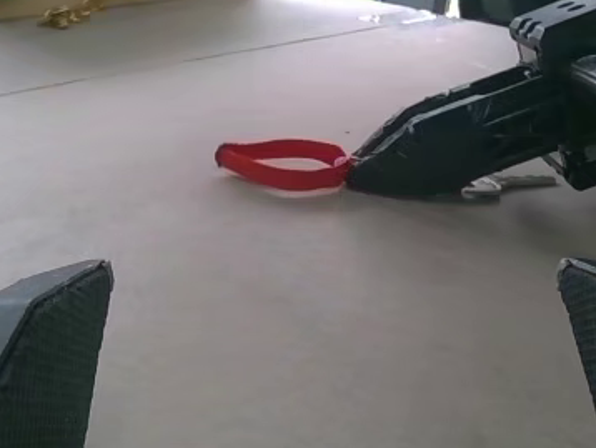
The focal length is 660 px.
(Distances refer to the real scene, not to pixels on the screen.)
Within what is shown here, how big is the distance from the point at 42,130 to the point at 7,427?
0.238m

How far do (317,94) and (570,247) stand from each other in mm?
185

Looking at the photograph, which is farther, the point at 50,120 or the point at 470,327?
the point at 50,120

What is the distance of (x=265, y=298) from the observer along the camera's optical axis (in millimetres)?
181

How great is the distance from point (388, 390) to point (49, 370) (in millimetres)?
96

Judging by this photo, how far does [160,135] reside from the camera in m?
0.287

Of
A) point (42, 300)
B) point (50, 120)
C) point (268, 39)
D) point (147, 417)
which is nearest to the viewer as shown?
point (42, 300)

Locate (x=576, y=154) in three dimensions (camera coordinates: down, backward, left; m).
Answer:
(-0.024, -0.227, -0.095)

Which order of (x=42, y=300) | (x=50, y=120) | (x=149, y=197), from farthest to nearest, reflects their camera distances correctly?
(x=50, y=120), (x=149, y=197), (x=42, y=300)

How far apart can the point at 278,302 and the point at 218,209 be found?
0.059m

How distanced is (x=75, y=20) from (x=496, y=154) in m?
0.349

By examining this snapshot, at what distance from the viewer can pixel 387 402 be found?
5.90 inches

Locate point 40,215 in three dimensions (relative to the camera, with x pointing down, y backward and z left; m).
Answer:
(-0.003, -0.212, 0.084)

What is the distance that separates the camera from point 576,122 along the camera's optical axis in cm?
22.2

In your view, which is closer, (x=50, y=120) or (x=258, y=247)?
(x=258, y=247)

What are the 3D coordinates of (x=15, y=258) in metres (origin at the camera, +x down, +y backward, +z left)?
(0.010, -0.187, 0.082)

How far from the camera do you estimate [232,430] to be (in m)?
0.137

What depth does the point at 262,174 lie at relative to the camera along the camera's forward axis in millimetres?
245

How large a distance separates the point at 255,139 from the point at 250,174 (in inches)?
1.91

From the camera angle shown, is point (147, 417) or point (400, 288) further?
point (400, 288)

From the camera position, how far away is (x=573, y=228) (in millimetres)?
238

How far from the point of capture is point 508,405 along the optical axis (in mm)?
153

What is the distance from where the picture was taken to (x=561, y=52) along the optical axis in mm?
217
